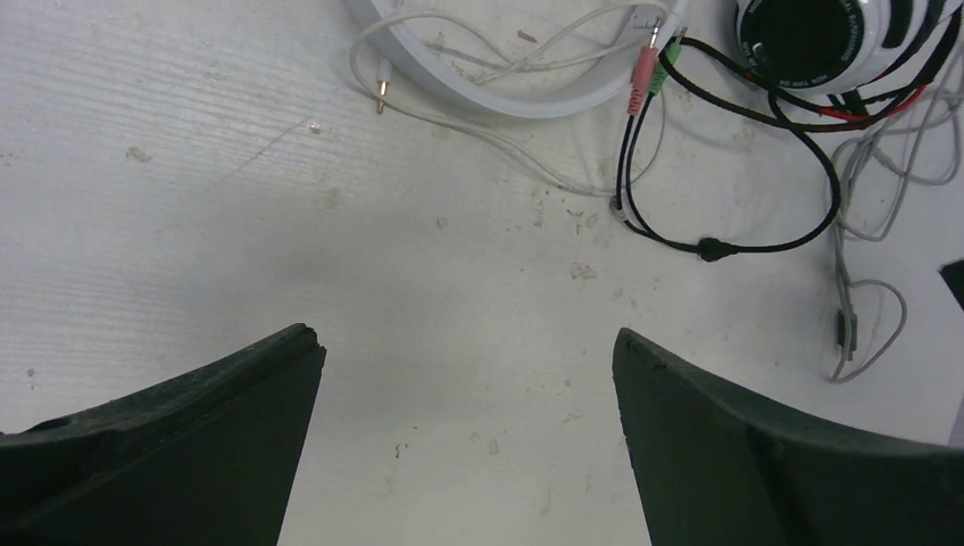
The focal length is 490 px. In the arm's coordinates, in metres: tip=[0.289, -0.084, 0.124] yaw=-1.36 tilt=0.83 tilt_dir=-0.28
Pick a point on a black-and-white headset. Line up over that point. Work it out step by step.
Black-and-white headset: pixel (821, 46)
Spot straight below the gripper: (367, 275)
Gap right in the image ≈ 0.247 m
Gap up in the image ≈ 0.125 m
Image right, in the arm's axes = (cos(yaw), sin(yaw)) = (cos(-1.36), sin(-1.36)) = (0.209, -0.978)
Image up, in the arm's axes = (-sin(yaw), cos(yaw)) = (0.978, 0.209)
Move = gap right * image right + gap up * image up = 0.247 * (0.209, -0.978) + 0.125 * (0.978, 0.209) = (0.174, -0.215) m
New position = tip + move = (0.289, -0.084) + (0.174, -0.215) = (0.463, -0.299) m
Length of the move = sqrt(0.174^2 + (-0.215)^2) = 0.277 m
Lined up before the move (within 0.02 m)? 0.277 >= 0.02, so no
